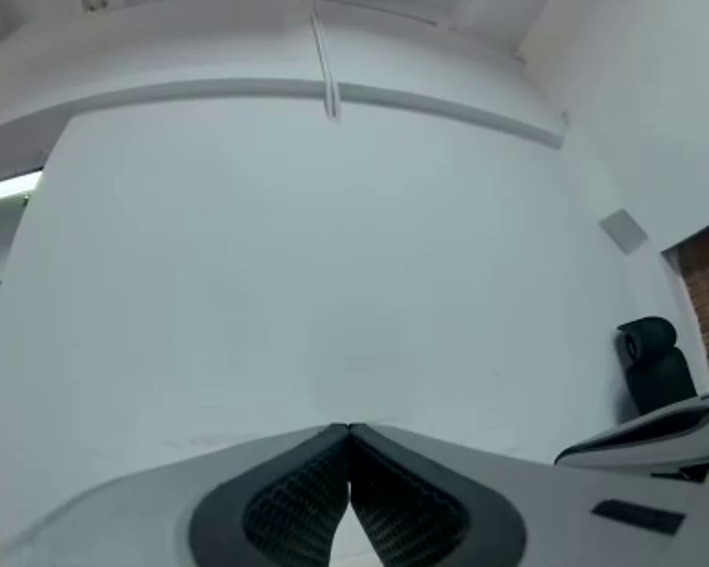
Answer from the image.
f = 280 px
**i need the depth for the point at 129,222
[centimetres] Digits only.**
61.0

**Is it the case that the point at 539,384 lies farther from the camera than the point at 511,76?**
no

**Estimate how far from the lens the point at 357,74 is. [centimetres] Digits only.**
98.8

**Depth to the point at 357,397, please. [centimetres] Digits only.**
58.3

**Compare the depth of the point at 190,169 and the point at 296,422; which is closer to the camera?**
point at 296,422

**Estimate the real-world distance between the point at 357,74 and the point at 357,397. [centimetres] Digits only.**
118.5

